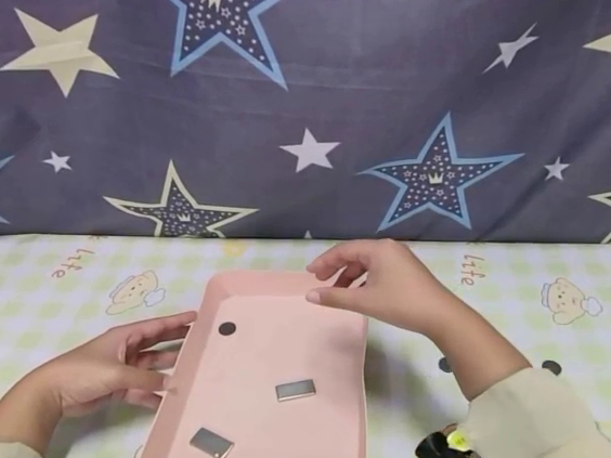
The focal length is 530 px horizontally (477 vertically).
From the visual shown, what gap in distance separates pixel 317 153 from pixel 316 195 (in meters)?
0.08

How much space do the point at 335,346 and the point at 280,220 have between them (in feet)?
0.67

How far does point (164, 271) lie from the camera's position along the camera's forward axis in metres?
0.69

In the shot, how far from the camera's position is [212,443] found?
48.6 cm

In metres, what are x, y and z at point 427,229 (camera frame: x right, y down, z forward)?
(0.163, 0.002, 0.691)

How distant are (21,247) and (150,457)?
41.1 centimetres

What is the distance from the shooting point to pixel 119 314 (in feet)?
2.08

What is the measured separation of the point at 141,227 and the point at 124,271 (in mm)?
78

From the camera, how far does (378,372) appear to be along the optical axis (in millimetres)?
538

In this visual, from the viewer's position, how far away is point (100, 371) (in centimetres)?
45.1

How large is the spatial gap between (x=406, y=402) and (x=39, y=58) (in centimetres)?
53.7

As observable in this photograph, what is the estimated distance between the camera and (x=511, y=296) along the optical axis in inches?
23.91

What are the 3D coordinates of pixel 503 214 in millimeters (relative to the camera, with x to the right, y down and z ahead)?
(252, -21, 652)

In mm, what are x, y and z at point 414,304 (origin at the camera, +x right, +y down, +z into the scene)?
(82, 63, 389)

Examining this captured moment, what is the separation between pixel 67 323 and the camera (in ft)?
2.06

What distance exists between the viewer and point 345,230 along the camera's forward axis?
2.341ft

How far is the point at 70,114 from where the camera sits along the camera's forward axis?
628 mm

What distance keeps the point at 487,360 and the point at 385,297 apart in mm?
89
